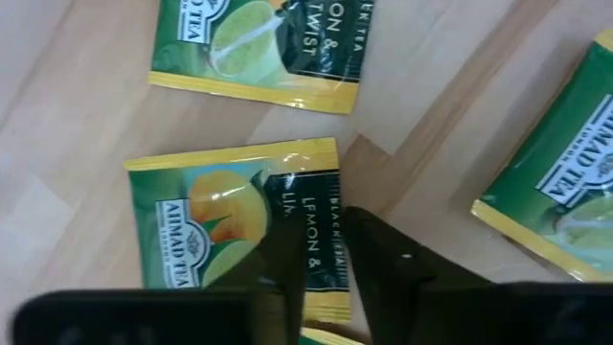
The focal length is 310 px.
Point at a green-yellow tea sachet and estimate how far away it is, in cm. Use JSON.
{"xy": [269, 51], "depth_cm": 9.2}
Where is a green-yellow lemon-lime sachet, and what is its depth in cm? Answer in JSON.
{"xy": [546, 202], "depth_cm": 8.2}
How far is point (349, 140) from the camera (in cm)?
9.1
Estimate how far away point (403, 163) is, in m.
0.089
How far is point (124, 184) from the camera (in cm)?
10.8
